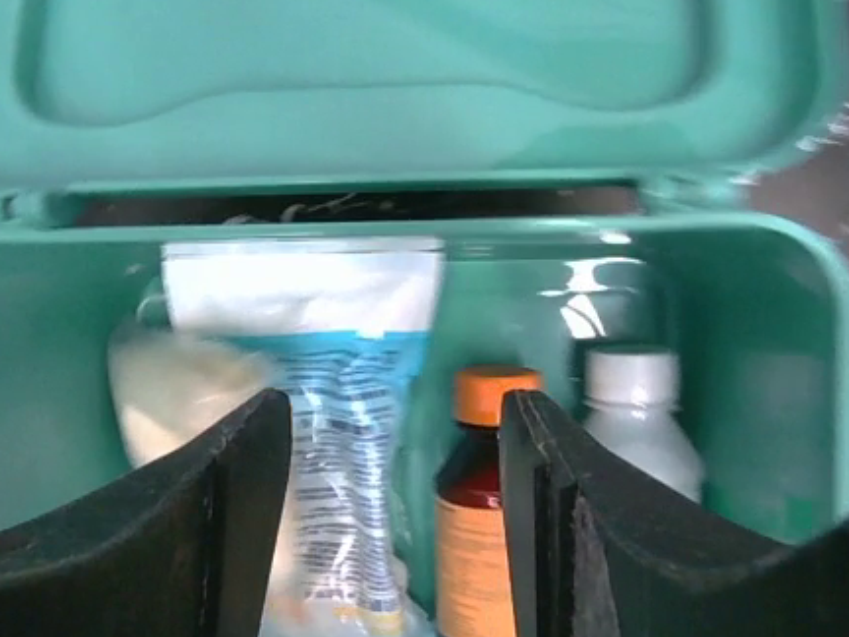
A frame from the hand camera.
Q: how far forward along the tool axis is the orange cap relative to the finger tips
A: 0.060 m
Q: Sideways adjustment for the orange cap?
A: right by 0.025 m
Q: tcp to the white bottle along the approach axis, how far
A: 0.058 m
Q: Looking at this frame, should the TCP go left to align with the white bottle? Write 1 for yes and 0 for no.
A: 0
